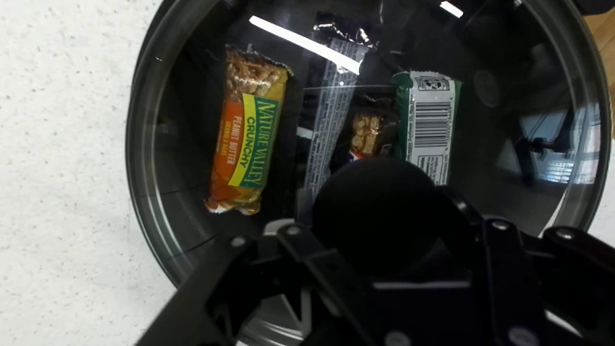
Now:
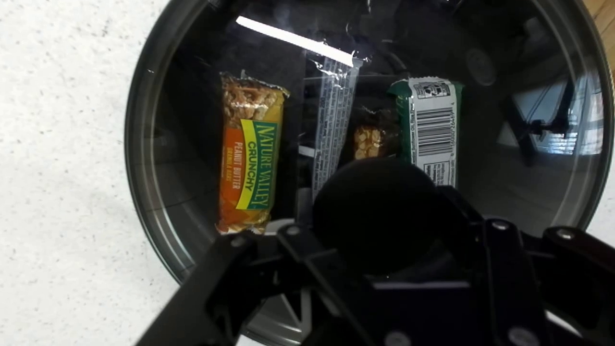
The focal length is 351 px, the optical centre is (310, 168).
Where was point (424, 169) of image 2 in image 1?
[419, 161]
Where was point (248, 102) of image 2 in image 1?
[251, 77]
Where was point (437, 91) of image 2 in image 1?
[437, 85]
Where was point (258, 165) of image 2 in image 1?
[255, 142]
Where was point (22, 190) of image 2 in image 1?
[5, 149]
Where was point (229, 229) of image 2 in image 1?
[219, 207]
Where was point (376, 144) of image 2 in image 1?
[374, 131]
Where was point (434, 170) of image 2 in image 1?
[427, 163]
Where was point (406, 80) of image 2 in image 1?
[408, 73]
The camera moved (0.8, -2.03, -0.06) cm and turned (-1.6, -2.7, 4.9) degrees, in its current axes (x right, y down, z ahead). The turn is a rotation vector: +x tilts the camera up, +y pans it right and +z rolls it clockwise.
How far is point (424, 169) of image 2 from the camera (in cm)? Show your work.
Match in image 1: (419, 161)
Lens distortion: small
Corrected for the turn = (419, 161) rotated by (1.6, 2.7, -4.9) degrees = (436, 141)
Parallax in y = 141 - 169 = -28 px
Pixels from centre = 141 - 168 = -27 px
Depth = (focal length * move down - pixels from centre * move ahead) / parallax = (351 * (-2.03) - (-27) * (-0.06)) / (-28) = (-712.53 - 1.62) / (-28) = -714.15 / (-28) = 25.5 cm
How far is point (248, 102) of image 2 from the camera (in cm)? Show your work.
Match in image 1: (251, 77)
Lens distortion: small
Corrected for the turn = (251, 77) rotated by (1.6, 2.7, -4.9) degrees = (260, 72)
Parallax in y = 72 - 102 = -30 px
Pixels from centre = 72 - 168 = -96 px
Depth = (focal length * move down - pixels from centre * move ahead) / parallax = (351 * (-2.03) - (-96) * (-0.06)) / (-30) = (-712.53 - 5.76) / (-30) = -718.29 / (-30) = 23.9 cm
